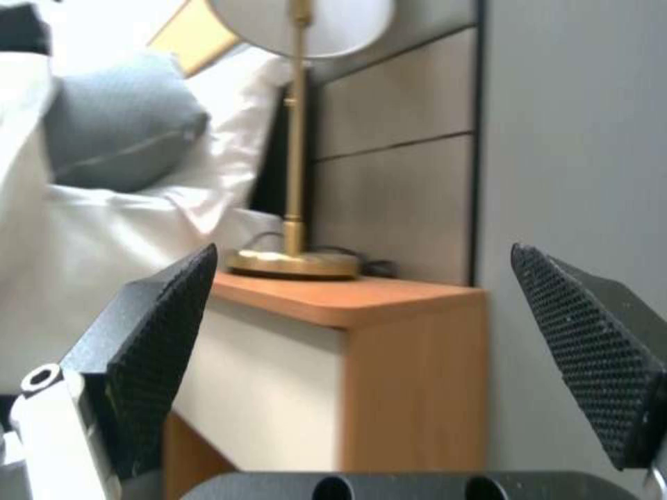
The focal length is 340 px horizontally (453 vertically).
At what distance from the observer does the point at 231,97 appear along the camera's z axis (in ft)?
2.153

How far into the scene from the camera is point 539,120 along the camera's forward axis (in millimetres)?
386

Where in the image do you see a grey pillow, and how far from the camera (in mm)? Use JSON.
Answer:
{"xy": [111, 139], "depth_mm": 505}

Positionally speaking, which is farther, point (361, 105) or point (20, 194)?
point (361, 105)

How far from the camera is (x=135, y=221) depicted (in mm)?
480

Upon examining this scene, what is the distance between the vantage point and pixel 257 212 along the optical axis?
0.707m

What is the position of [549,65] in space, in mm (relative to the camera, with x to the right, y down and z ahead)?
(245, -156, 377)

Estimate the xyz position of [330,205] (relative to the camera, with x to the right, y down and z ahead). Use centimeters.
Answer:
(-0.8, -5.9, 61.4)

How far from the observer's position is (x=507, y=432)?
424mm

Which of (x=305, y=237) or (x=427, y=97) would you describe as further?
(x=305, y=237)

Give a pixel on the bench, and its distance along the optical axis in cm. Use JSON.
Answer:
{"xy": [389, 346], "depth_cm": 32.9}

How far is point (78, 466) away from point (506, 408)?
46.7cm

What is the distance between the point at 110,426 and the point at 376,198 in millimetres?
496

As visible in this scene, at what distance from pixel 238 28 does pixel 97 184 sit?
30.2 cm

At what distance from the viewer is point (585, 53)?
355 millimetres

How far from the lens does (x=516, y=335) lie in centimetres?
41.2

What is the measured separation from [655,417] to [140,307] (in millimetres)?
119

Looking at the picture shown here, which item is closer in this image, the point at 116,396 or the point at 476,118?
the point at 116,396

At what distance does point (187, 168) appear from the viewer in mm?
586
